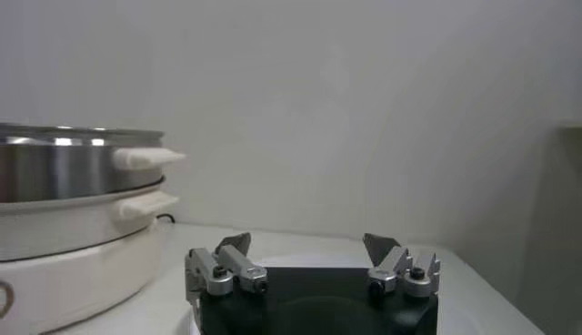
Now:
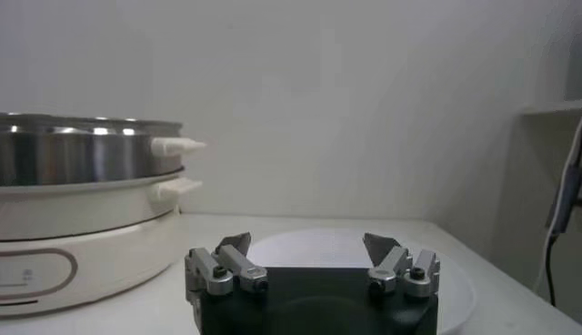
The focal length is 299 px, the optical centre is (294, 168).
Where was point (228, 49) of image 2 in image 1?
[229, 51]
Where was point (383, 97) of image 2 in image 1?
[396, 106]
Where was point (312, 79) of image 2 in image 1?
[318, 84]
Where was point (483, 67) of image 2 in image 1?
[513, 74]
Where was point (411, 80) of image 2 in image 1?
[429, 87]
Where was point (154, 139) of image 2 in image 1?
[117, 151]
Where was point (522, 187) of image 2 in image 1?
[556, 212]
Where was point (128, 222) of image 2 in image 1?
[84, 244]
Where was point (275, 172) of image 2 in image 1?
[275, 184]
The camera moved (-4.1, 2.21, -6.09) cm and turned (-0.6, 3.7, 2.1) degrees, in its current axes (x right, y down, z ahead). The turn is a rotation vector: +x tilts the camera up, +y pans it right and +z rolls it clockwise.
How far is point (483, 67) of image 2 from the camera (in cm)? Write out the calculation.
In image 1: (513, 74)
Lens distortion: small
With the camera's turn undone = (513, 74) rotated by (0.6, -3.7, -2.1) degrees = (482, 67)
Parallax in x = 482 - 483 = -1 px, too small to triangulate
Depth ~ 70.6 cm
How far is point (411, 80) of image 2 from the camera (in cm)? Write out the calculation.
In image 1: (429, 87)
Lens distortion: small
With the camera's turn undone = (429, 87) rotated by (0.6, -3.7, -2.1) degrees = (404, 81)
Parallax in x = 404 - 411 = -7 px, too small to triangulate
Depth ~ 71.6 cm
